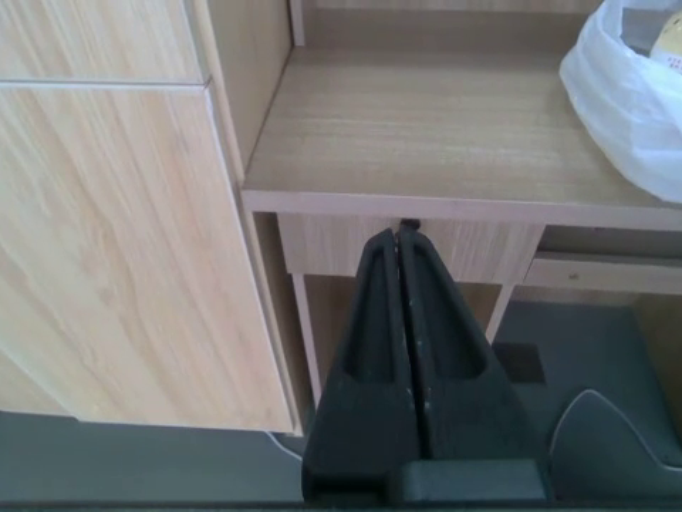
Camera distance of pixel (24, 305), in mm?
Looks like 617 millimeters.
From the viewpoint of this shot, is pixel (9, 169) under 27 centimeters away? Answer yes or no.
no
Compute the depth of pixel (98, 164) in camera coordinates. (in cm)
44.6 centimeters from the camera.
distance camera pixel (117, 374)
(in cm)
Close to 74.3 centimeters.
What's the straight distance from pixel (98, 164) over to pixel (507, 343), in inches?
It's about 37.7 inches.
